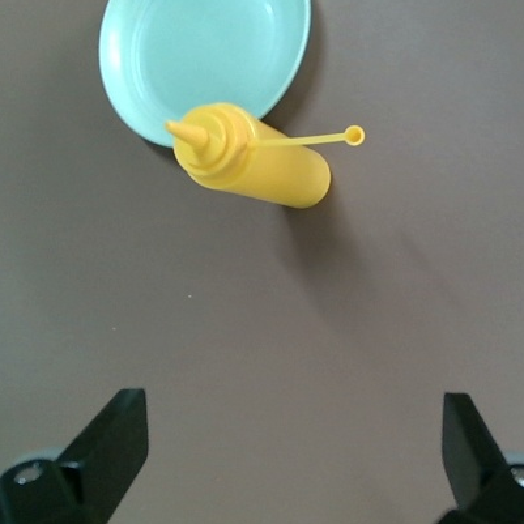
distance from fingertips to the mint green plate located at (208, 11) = 38 centimetres
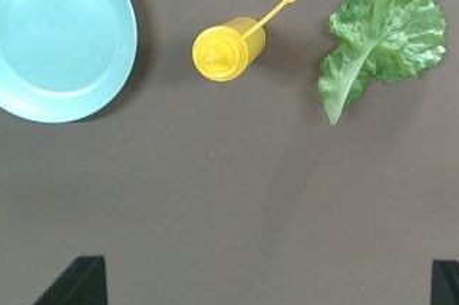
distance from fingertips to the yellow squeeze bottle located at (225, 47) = 31 centimetres
